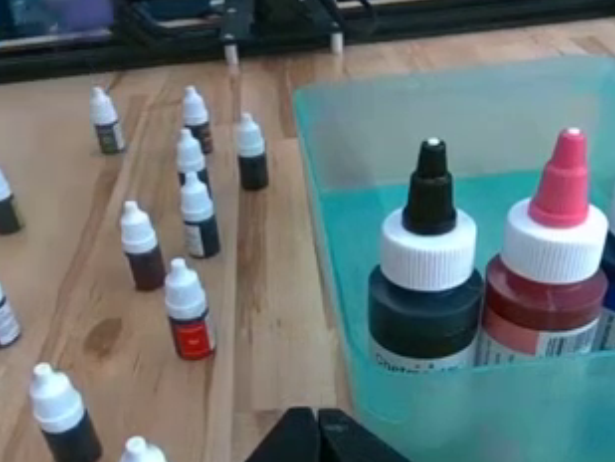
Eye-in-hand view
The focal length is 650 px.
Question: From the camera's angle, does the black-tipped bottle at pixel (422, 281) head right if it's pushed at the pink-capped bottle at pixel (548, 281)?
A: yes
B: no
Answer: A

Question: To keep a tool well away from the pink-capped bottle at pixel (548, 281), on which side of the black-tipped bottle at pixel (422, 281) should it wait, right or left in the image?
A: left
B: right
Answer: A

